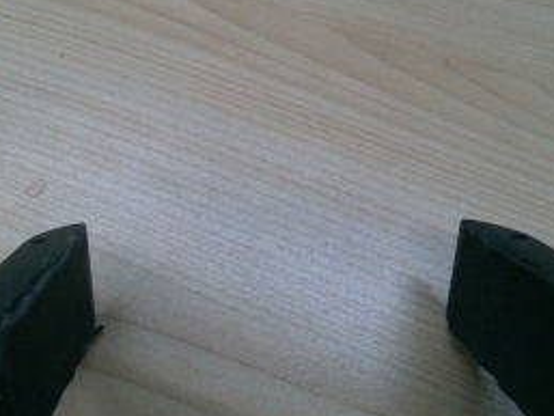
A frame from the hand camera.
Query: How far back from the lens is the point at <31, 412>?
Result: The depth is 6.1 cm.
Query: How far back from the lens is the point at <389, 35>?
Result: The depth is 15.0 cm.
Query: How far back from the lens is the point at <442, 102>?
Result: The depth is 13.7 cm.
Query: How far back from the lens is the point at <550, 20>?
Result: The depth is 15.9 cm.
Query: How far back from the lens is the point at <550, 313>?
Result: The depth is 6.8 cm.
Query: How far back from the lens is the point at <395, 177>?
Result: The depth is 12.3 cm.
